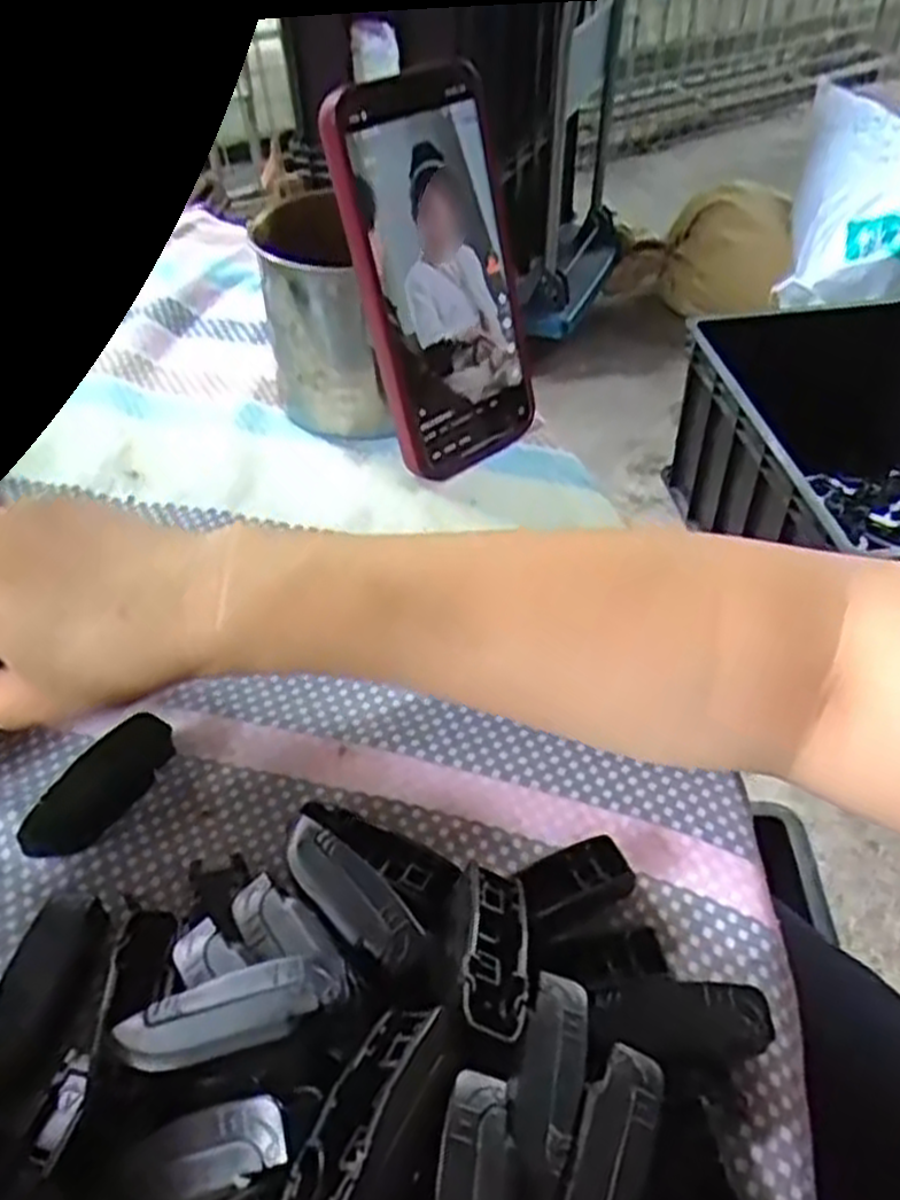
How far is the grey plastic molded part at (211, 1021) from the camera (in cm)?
20.4
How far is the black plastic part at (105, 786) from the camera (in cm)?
29.6
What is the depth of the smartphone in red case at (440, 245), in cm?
39.4
